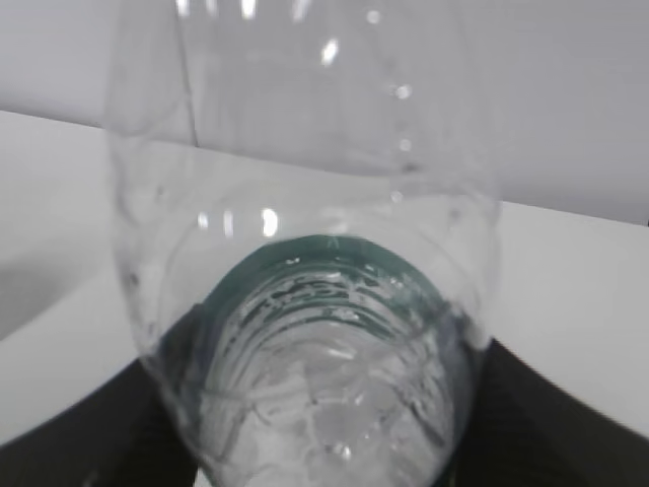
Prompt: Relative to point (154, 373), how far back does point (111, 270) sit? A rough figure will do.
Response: 25 cm

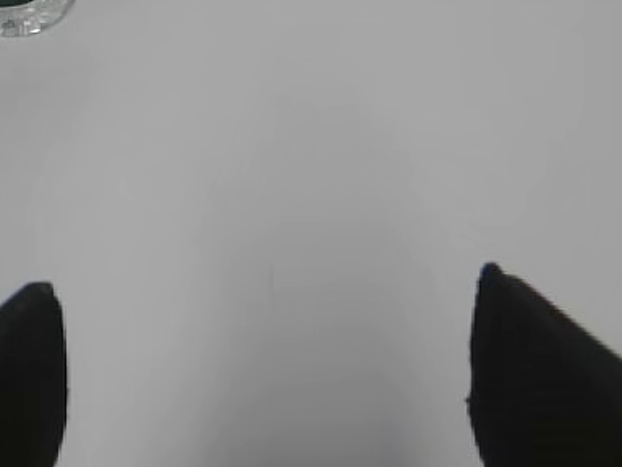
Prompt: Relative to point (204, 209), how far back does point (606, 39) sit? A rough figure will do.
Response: 7 cm

